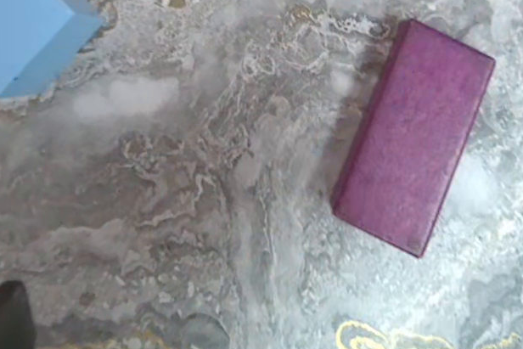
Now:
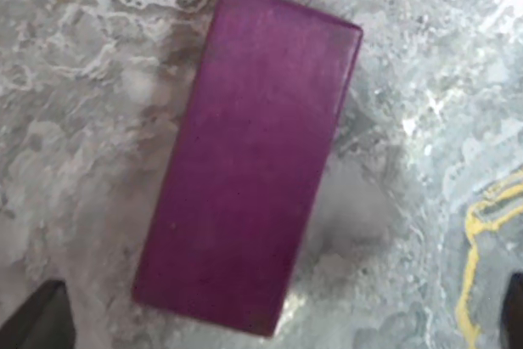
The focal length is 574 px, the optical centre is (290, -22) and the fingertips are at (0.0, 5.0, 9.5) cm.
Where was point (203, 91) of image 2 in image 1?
[391, 84]
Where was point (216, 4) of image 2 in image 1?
[398, 34]
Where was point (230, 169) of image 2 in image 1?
[403, 137]
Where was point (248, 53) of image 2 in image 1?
[422, 64]
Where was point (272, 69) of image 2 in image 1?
[437, 76]
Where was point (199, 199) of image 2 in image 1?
[381, 155]
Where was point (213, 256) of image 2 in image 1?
[388, 193]
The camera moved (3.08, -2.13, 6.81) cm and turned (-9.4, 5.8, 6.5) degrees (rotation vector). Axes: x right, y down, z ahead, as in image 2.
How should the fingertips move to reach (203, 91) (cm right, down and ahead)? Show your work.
Match in image 1: (391, 84)
Lens distortion: small
Corrected for the turn = (391, 84) rotated by (9.4, -5.8, -6.5) degrees = (337, -20)
Parallax in x = 337 − 203 = 134 px
Pixels from centre = 337 − 290 = 47 px
Depth = (focal length × move right − pixels from centre × move ahead) / parallax = (574 × 3.08 − 47 × 6.81) / 134 = (1767.92 − 320.07) / 134 = 1447.85 / 134 = 10.8 cm
Right of the camera = (x − centre x) × depth / focal length = (203 − 290) × 10.8 / 574 = -1.6 cm
Down from the camera = (y − centre y) × depth / focal length = (91 − (-22)) × 10.8 / 574 = 2.1 cm
Offset = (right, down, depth) − fingertips = (-1.6, 2.1, 10.8) − (0.0, 5.0, 9.5) = (-1.6, -2.9, 1.3) cm
If I closed now, would that point be between the fingertips? no
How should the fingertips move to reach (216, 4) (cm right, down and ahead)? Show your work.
Match in image 1: (398, 34)
Lens distortion: small
Corrected for the turn = (398, 34) rotated by (9.4, -5.8, -6.5) degrees = (339, -70)
Parallax in x = 339 − 216 = 123 px
Pixels from centre = 339 − 290 = 49 px
Depth = (focal length × move right − pixels from centre × move ahead) / parallax = (574 × 3.08 − 49 × 6.81) / 123 = (1767.92 − 333.69) / 123 = 1434.23 / 123 = 11.7 cm
Right of the camera = (x − centre x) × depth / focal length = (216 − 290) × 11.7 / 574 = -1.5 cm
Down from the camera = (y − centre y) × depth / focal length = (4 − (-22)) × 11.7 / 574 = 0.5 cm
Offset = (right, down, depth) − fingertips = (-1.5, 0.5, 11.7) − (0.0, 5.0, 9.5) = (-1.5, -4.5, 2.2) cm
If I closed now, would that point be between the fingertips? no
